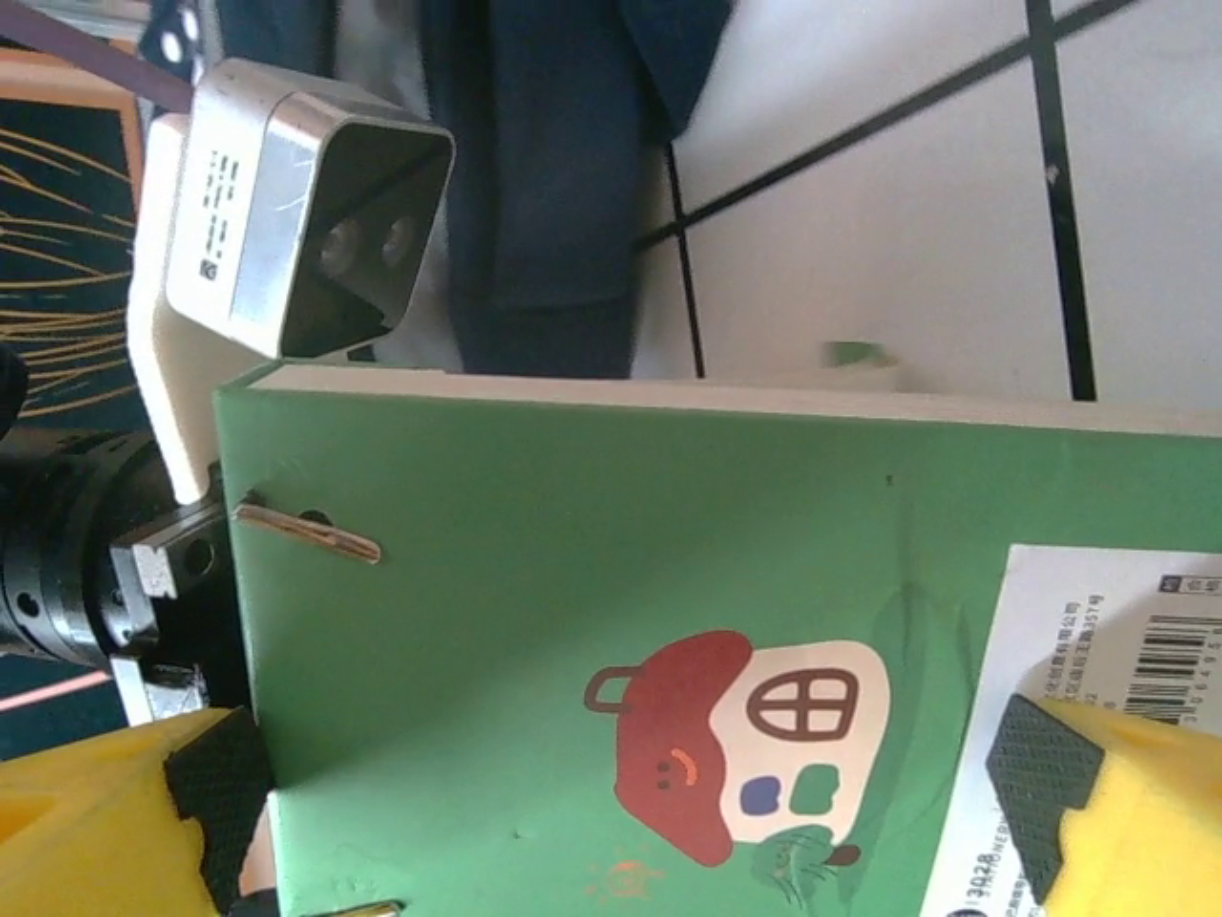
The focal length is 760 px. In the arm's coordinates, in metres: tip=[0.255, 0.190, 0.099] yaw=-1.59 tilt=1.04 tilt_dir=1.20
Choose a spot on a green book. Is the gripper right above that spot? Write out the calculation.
Green book: at (652, 667)
Going straight down, the gripper lands at: (627, 745)
Error right in the image ≈ 0.005 m
Error up in the image ≈ 0.012 m
Image right, in the arm's axes = (cos(yaw), sin(yaw)) = (cos(-1.59), sin(-1.59)) = (-0.019, -1.000)
Image up, in the arm's axes = (-sin(yaw), cos(yaw)) = (1.000, -0.019)
Move = error right × image right + error up × image up = 0.005 × (-0.019, -1.000) + 0.012 × (1.000, -0.019) = (0.012, -0.005) m
Target = tip + move = (0.255, 0.190) + (0.012, -0.005) = (0.267, 0.185) m
Distance to move = √(0.012² + (-0.005)²) = 0.013 m
Lined up (within 0.02 m)? 0.013 < 0.02, so yes
